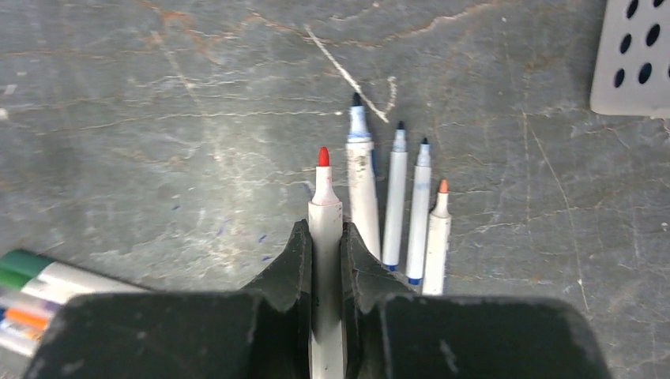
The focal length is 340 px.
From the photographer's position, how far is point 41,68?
206mm

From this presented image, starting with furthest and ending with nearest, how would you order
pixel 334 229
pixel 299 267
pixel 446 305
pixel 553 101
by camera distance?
1. pixel 553 101
2. pixel 334 229
3. pixel 299 267
4. pixel 446 305

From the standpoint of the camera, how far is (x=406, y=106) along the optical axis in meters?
0.19

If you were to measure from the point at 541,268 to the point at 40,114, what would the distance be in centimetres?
32.2

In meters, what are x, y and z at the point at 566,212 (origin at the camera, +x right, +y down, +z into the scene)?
(0.134, 0.013, 0.194)

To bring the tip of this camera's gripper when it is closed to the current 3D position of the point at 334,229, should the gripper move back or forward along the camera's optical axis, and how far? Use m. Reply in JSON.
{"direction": "back", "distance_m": 0.029}

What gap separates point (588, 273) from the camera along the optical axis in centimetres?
20.0

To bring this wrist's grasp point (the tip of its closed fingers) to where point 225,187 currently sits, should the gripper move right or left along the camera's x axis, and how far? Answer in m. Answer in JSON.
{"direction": "left", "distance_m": 0.065}

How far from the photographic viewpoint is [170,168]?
21.1cm

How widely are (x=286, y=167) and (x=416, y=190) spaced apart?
0.08m

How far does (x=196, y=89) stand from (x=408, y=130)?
0.13 m

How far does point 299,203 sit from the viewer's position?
20.8cm

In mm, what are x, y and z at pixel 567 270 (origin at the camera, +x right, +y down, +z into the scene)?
(139, 47, 201)

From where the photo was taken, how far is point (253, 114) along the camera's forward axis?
7.86 inches

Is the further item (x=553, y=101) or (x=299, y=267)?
(x=553, y=101)

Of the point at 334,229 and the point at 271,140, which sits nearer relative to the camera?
the point at 334,229

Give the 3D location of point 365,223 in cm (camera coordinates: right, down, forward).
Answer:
(1.9, 1.9, 19.8)

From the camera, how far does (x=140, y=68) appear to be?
20.1cm

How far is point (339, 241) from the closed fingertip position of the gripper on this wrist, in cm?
3.1

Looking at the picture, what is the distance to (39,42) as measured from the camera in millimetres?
203

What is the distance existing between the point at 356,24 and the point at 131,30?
0.428 ft

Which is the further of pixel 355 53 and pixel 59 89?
pixel 59 89

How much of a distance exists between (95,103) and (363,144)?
0.17 meters

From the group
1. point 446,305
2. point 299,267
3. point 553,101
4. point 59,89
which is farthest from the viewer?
point 59,89

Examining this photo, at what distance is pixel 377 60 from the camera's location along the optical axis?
187 mm

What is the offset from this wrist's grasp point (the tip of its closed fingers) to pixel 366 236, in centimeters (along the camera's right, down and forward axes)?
(2.1, 1.0, 5.1)

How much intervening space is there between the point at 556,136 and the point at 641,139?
0.144ft
